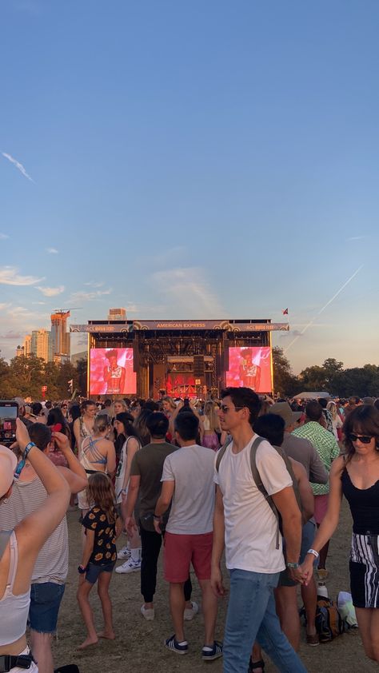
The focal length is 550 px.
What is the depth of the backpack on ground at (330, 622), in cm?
414.8
